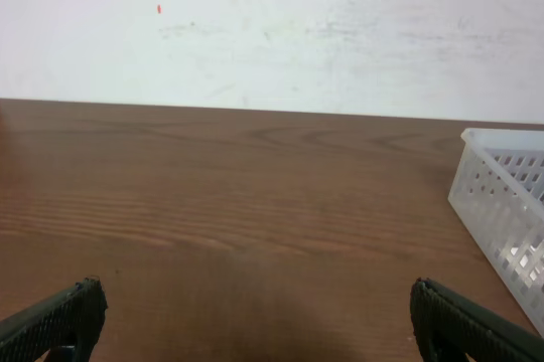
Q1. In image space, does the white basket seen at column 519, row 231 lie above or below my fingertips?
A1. above

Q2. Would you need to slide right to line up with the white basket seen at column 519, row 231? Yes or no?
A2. yes

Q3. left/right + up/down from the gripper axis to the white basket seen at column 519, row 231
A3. 22.5 cm to the right, 8.7 cm down

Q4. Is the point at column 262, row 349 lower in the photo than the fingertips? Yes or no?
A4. yes

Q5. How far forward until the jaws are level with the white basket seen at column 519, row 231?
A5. about 15.7 cm

